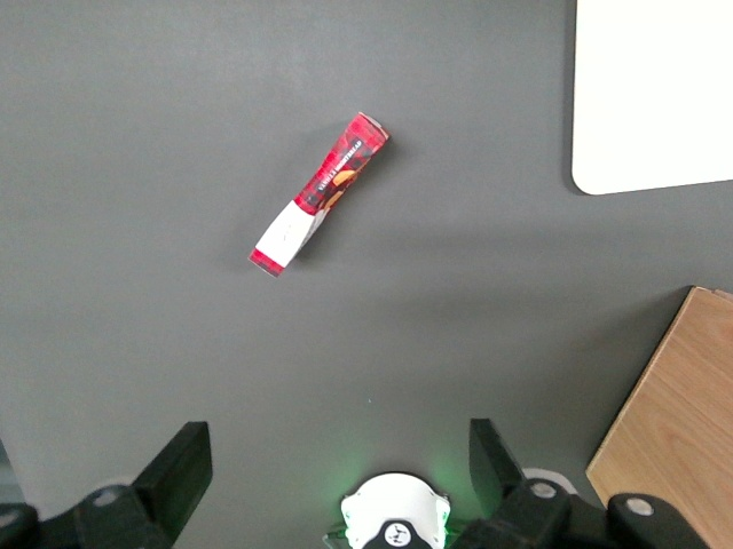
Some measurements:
Measure how far pixel 446,113 and the red cookie box at 321,193 are from each other.
Answer: 18.8 cm
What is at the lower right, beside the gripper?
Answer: It is a flat-faced object with a light brown wood-grain finish.
Work out how far pixel 218,248 is from the camera's viewpoint.
Answer: 61.6 cm
Distance of pixel 292,508 from camera < 100 cm? Return a boolean.
Answer: true
How far back from the lens is the red cookie box at 321,193?
Answer: 52.6 cm
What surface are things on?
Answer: They are on a plain, smooth grey surface.
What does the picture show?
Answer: A robot gripper's black fingers reach over a grey surface where a red and white snack package lies, with a white object and a wooden object at the right.
